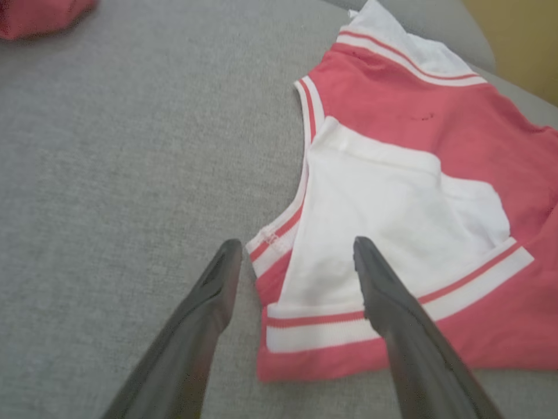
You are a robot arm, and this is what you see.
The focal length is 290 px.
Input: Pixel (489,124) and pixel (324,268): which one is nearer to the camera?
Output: Pixel (324,268).
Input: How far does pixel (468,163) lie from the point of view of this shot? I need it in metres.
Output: Approximately 0.211 metres.
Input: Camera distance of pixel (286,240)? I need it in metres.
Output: Approximately 0.141 metres.
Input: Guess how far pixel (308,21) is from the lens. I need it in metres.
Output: Approximately 0.275 metres.
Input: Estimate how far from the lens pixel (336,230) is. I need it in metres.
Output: Approximately 0.149 metres.
